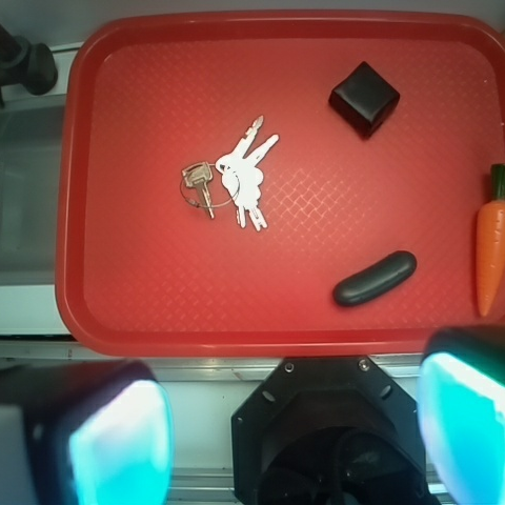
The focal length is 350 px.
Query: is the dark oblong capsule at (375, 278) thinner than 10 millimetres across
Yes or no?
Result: no
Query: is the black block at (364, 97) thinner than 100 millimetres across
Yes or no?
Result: yes
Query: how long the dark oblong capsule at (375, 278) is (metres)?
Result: 0.076
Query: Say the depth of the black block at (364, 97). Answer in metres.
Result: 0.294
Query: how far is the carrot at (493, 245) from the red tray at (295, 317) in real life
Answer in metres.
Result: 0.180
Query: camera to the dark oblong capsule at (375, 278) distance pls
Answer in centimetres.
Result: 28.7
